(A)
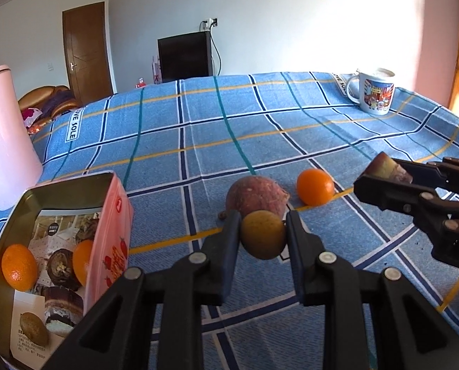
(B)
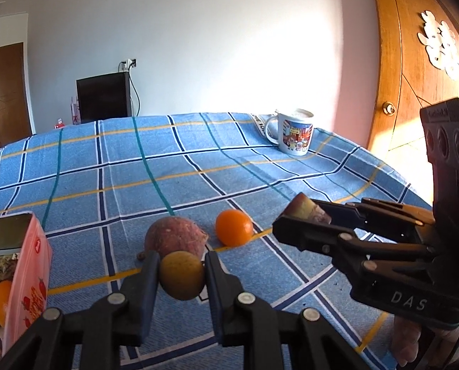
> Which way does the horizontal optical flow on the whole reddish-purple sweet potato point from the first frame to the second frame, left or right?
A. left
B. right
A
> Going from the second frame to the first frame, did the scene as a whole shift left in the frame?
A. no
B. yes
A
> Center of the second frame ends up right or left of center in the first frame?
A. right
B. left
A
